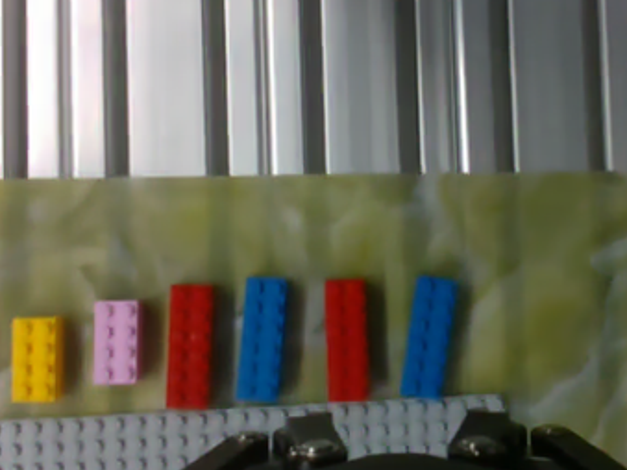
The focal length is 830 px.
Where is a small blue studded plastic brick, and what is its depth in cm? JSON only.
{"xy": [435, 296], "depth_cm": 33.4}
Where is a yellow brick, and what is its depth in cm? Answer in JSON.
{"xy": [36, 352], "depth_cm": 32.3}
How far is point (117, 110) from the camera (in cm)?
34.1
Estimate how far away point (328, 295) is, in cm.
33.0
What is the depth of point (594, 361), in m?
0.345
